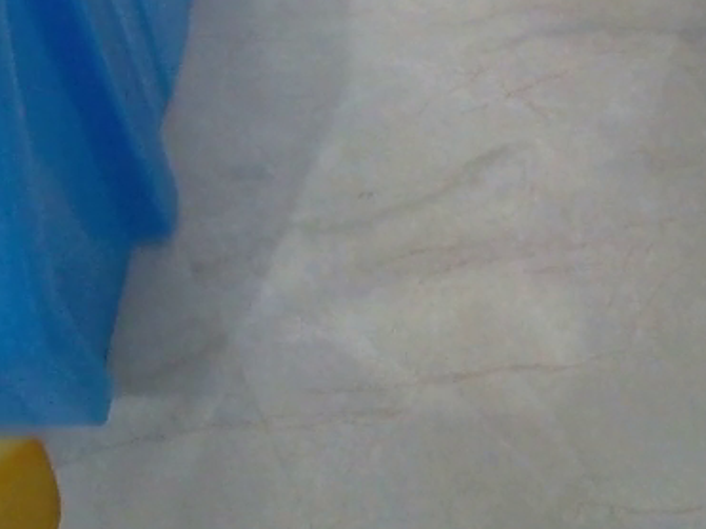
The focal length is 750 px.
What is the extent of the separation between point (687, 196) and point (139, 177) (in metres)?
0.145

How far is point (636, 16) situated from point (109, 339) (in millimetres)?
194

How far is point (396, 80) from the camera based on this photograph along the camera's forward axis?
23.2 centimetres

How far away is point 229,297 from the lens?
0.192 m

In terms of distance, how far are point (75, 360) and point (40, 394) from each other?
0.035 ft

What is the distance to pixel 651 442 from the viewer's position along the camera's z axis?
6.48 inches

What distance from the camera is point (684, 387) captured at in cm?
17.1

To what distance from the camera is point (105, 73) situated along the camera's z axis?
15.1cm

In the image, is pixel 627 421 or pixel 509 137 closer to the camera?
pixel 627 421

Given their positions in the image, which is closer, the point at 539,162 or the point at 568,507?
the point at 568,507

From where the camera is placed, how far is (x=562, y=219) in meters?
0.199

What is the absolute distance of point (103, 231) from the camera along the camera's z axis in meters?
0.177

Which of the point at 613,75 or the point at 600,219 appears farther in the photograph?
the point at 613,75

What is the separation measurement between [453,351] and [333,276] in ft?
0.120

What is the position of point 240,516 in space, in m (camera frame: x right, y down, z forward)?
(-0.023, 0.052, 0.162)

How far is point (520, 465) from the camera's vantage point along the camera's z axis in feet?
0.538

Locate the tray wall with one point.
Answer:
(25, 117)

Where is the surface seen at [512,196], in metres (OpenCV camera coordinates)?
(0.045, -0.019, 0.205)
